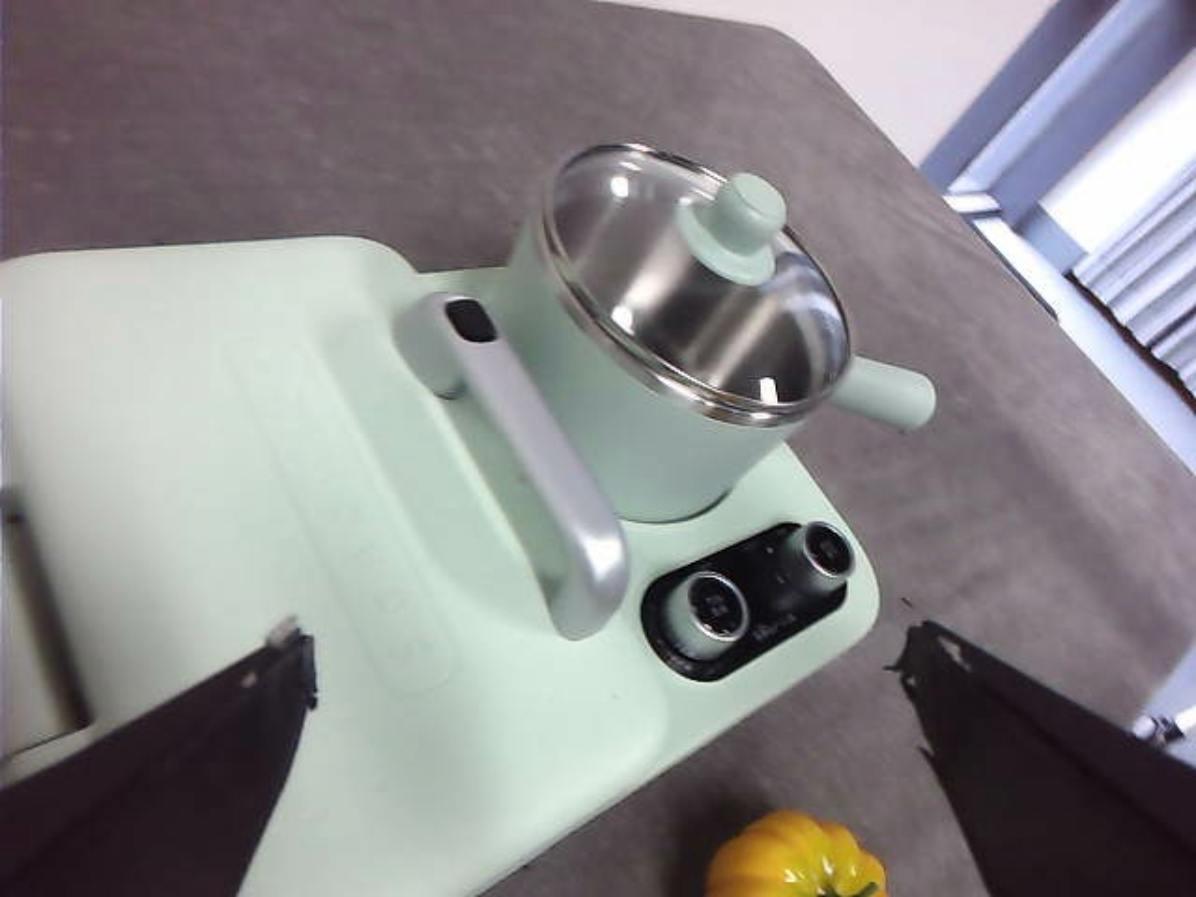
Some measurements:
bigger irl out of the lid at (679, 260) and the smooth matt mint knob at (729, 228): the lid
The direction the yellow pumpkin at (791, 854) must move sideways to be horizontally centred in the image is left.
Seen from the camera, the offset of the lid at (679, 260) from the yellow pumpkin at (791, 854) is 4.4 cm to the left, 24.2 cm up and 0.9 cm forward.
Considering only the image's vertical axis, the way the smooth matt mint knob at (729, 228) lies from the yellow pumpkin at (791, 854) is up.
